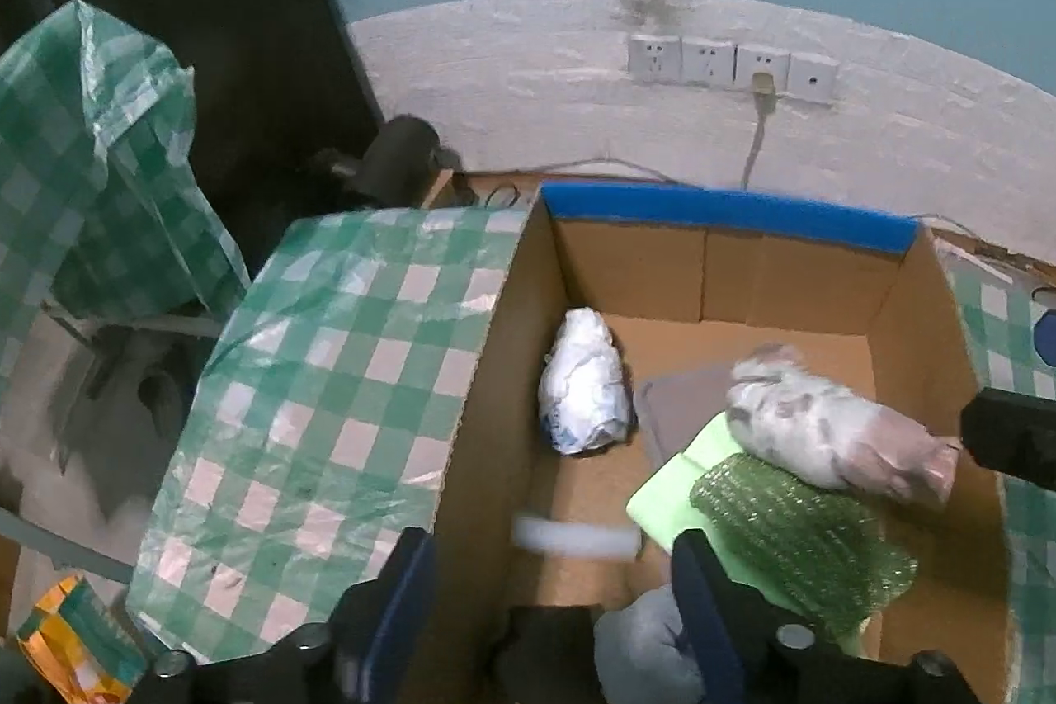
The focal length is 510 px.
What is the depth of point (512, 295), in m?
0.243
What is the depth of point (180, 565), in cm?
29.4
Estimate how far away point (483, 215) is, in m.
0.404
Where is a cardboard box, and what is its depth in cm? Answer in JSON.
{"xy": [472, 445], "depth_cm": 20.8}
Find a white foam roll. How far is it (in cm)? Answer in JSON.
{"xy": [575, 540], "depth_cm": 27.6}
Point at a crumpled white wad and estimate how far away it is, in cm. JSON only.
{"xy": [585, 395], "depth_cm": 27.2}
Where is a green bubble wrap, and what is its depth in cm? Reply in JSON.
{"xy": [794, 552], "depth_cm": 19.5}
